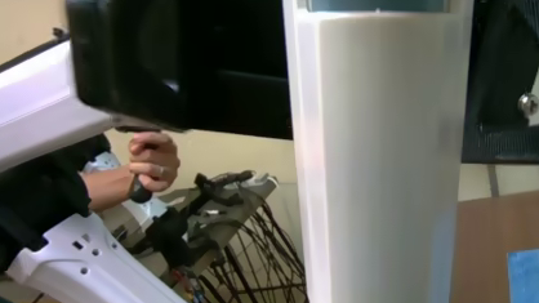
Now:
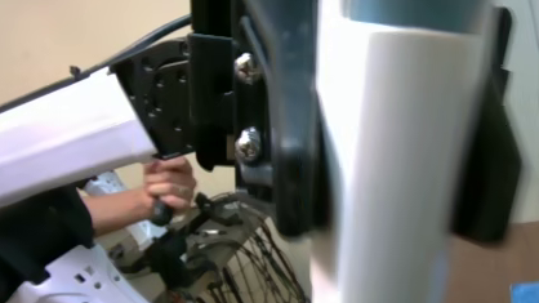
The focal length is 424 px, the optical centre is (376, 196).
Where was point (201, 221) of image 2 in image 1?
[202, 201]
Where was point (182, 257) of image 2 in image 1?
[184, 236]
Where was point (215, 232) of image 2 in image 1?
[216, 212]
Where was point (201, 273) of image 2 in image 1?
[203, 252]
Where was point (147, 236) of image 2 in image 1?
[148, 216]
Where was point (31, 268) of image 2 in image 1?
[29, 236]
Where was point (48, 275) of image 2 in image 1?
[46, 242]
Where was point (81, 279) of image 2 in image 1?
[79, 246]
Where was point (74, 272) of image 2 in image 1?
[71, 239]
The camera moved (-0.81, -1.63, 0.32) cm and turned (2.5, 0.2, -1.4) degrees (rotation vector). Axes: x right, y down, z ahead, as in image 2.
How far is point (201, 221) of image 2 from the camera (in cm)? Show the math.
Match in image 1: (202, 201)
Lens distortion: small
Without the rotation = (202, 201) rotated by (-2.5, -0.2, 1.4) degrees = (200, 215)
Parallax in y = 215 - 221 = -6 px, too small to triangulate
Depth by eye ≈ 134.5 cm
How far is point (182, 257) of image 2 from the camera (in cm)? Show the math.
Match in image 1: (184, 236)
Lens distortion: small
Without the rotation = (184, 236) rotated by (-2.5, -0.2, 1.4) degrees = (180, 250)
Parallax in y = 250 - 257 = -7 px, too small to triangulate
Depth by eye ≈ 113.7 cm
